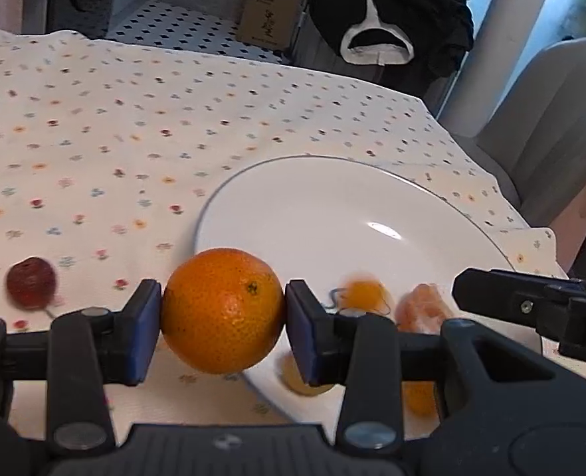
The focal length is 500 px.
Question: Work out how far the round white ceramic plate at (x=363, y=195) is from the floral-clothed table at (x=31, y=129). Use millimeters. Return JSON.
Answer: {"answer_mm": 237}

Question: Depth of the round white ceramic plate at (x=363, y=195) from the viewer (millimeters)? Return JSON.
Answer: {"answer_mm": 329}

Question: How far into the scene is the surface at (x=575, y=113), counting from the camera (millimeters)? Return JSON.
Answer: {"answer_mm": 984}

Question: At what distance from the camera does the floral-clothed table at (x=31, y=129) appear (millimeters)? Return JSON.
Answer: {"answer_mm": 309}

Question: How far does the surface at (x=534, y=6) lie from the point of view of this shot (millimeters)? Return JSON.
Answer: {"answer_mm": 1064}

Question: Looking at this photo, what's the depth of the surface at (x=6, y=351) (millimeters)? Return JSON.
Answer: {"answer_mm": 84}

